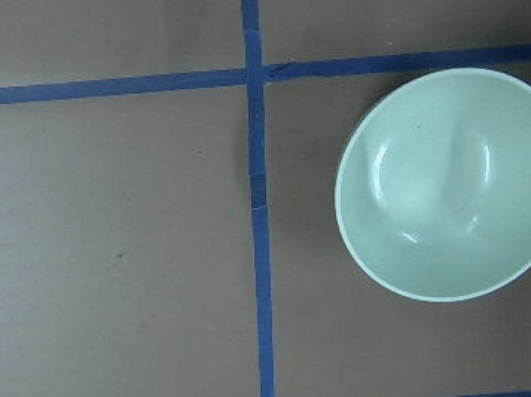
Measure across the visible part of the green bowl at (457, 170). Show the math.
True size ≈ 13.3 cm
Edge pixels: (454, 70), (454, 301)
Size in pixels = 301 - 70 = 231 px
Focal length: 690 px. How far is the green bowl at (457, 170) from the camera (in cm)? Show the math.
Depth = focal length × true size / size in pixels = 690 × 13.3 / 231 = 39.7 cm
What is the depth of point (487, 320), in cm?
47.4
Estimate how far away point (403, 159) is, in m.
0.437
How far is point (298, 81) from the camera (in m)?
0.424
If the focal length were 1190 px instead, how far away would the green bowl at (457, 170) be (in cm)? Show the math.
Depth = focal length × true size / size in pixels = 1190 × 13.3 / 231 = 68.5 cm
